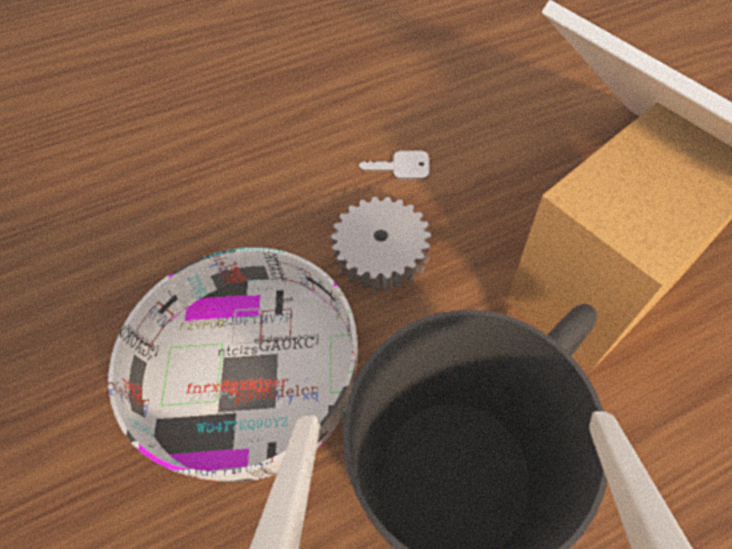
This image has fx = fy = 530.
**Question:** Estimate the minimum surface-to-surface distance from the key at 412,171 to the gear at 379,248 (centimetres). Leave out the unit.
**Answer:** 2.7

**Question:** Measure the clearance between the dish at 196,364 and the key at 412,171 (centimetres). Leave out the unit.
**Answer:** 8.8

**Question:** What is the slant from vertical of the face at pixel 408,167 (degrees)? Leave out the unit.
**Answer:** 90

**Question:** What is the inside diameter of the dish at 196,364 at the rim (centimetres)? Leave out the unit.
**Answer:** 10.9

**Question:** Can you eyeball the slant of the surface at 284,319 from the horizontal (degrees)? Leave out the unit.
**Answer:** 0

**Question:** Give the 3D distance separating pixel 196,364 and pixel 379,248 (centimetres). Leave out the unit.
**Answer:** 11.2

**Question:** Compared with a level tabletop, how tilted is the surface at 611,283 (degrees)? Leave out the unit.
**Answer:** 90

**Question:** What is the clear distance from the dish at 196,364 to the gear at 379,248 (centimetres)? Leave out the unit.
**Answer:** 1.4

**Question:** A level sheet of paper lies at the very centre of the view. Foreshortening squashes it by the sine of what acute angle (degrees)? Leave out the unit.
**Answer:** 59

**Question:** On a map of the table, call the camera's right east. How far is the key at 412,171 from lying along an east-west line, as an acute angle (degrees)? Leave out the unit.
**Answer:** 1

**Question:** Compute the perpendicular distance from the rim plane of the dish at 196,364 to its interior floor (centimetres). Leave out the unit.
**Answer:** 2.6

